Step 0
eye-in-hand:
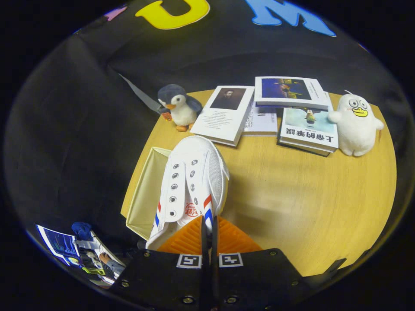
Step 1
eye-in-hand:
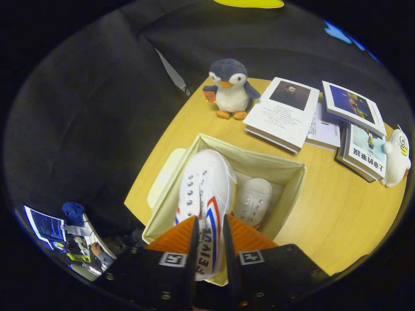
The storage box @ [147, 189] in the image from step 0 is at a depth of 363 millimetres.
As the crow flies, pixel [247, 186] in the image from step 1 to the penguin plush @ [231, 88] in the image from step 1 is 304 millimetres.
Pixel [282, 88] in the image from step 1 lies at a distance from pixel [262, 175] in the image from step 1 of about 340 millimetres.
